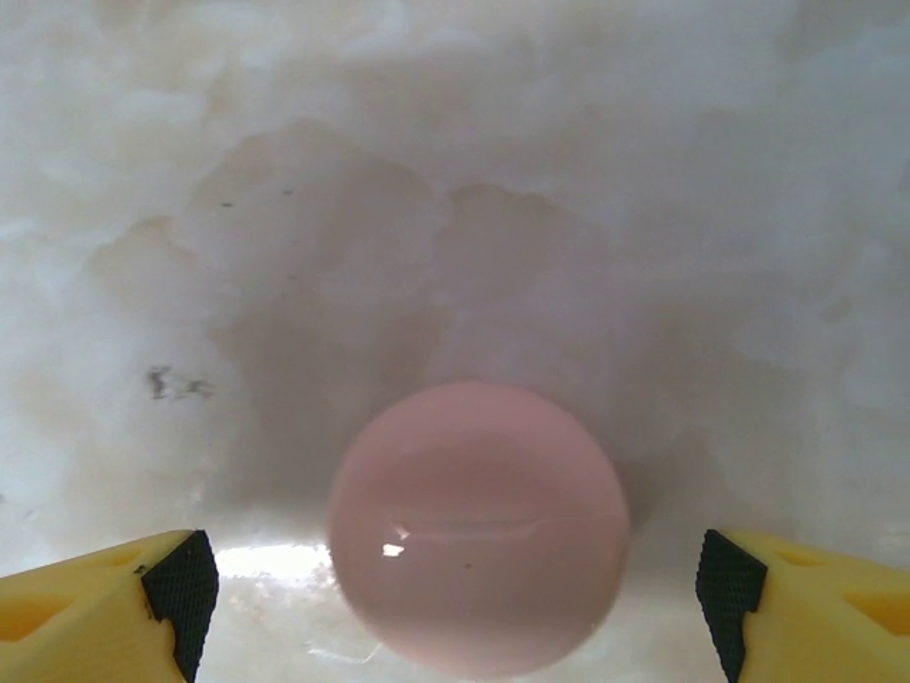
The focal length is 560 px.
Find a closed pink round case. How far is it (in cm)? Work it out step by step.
Pixel: (479, 527)
Edges: (329, 530), (629, 530)
Size in the image = 629 - 329 = 300 px
Actual size ~ 5.1 cm
Depth = focal length * actual size / size in the image = 560 * 5.1 / 300 = 9.5 cm
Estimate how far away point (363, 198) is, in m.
0.10
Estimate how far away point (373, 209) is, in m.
0.10
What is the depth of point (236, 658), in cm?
11.5
